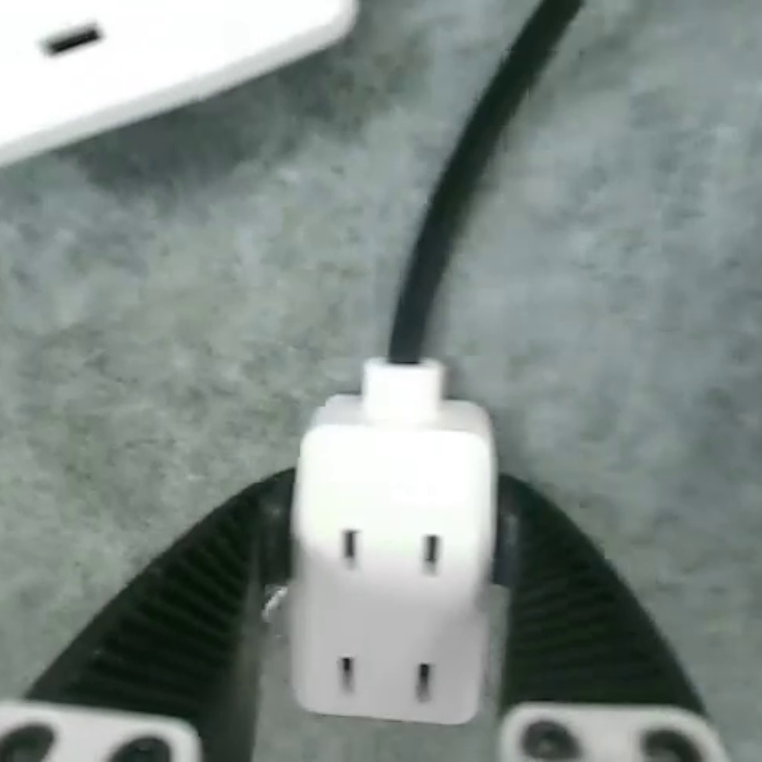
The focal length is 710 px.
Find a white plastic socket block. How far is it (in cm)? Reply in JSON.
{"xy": [396, 556], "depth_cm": 10.8}
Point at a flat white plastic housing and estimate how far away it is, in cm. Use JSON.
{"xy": [107, 62], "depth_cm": 7.6}
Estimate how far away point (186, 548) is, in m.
0.10
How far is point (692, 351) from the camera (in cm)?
11.2
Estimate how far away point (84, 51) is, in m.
0.07
